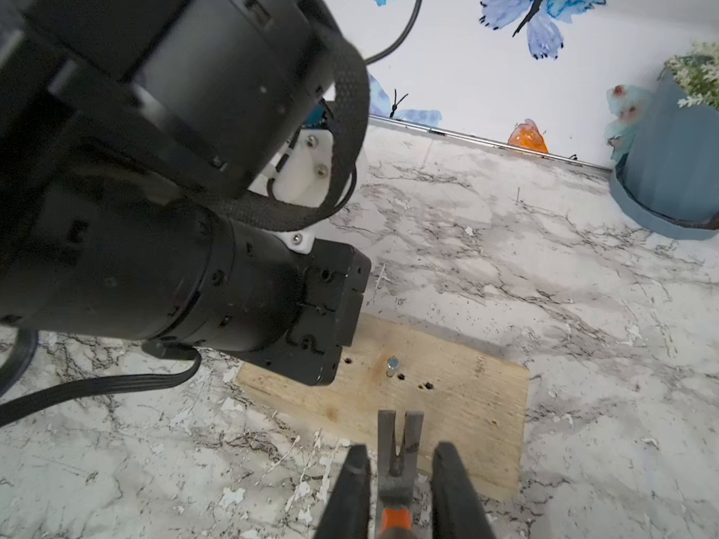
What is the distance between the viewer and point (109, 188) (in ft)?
0.338

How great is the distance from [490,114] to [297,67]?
0.456 metres

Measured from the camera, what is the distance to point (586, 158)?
46.3 cm

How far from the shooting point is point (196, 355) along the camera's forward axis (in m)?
0.160

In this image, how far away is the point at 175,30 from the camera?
0.086 m

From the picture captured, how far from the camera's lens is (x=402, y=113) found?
0.532 metres

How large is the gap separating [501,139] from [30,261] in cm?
52.3

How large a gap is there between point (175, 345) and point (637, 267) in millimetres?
412

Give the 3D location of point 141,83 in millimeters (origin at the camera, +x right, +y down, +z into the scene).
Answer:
(-51, -41, 88)

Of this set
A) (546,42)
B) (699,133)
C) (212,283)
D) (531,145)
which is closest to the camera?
(212,283)

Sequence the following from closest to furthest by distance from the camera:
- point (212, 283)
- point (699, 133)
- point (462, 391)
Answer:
point (212, 283)
point (462, 391)
point (699, 133)

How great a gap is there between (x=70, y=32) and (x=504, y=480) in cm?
26.2

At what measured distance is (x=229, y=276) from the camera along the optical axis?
0.139 meters

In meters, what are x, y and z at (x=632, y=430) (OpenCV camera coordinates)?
(0.214, 0.117, 0.259)

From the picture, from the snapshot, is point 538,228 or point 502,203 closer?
point 538,228

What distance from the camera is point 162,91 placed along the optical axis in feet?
0.290

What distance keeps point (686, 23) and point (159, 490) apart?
24.23 inches

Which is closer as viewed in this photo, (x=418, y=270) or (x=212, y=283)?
(x=212, y=283)

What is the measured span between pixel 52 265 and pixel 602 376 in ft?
1.148

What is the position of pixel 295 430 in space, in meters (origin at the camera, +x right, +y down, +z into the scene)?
(-0.047, 0.114, 0.277)

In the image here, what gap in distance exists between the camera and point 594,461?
0.819ft

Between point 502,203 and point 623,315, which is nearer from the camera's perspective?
point 623,315

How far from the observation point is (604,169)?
459 millimetres
